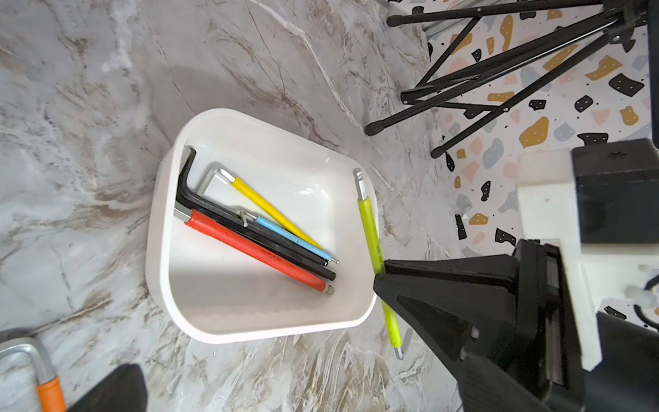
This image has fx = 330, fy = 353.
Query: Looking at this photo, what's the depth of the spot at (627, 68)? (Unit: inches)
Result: 23.8 in, roughly.
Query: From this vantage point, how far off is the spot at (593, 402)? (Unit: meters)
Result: Estimated at 0.170 m.
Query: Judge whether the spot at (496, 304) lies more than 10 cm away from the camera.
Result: Yes.
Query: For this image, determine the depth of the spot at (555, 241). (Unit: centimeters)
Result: The camera is 15.2 cm from the spot at (555, 241).
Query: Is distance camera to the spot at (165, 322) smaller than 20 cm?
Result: No.
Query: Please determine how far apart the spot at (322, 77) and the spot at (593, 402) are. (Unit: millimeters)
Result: My estimate is 391 mm.
